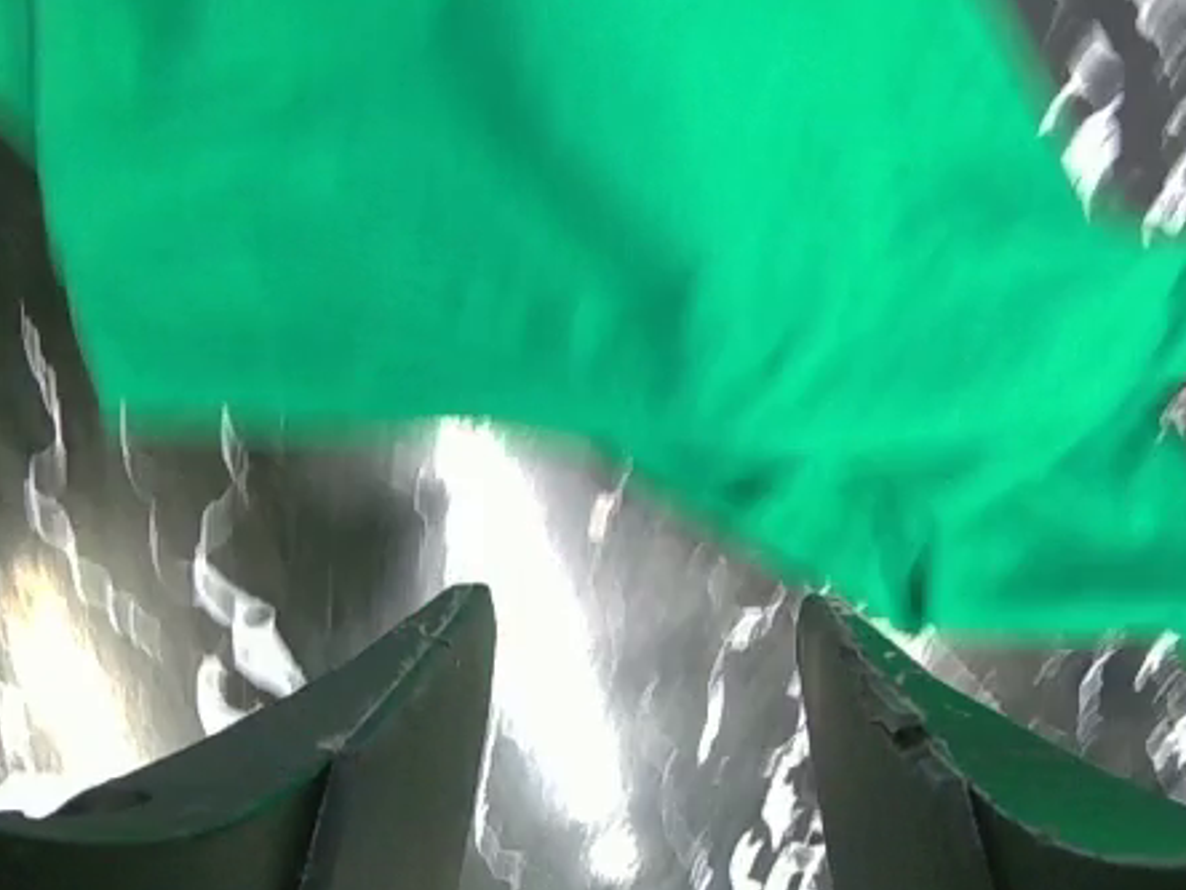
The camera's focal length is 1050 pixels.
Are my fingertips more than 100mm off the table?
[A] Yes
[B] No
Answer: A
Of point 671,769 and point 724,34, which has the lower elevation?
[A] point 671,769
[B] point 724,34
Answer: A
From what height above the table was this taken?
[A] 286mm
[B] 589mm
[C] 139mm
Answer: A
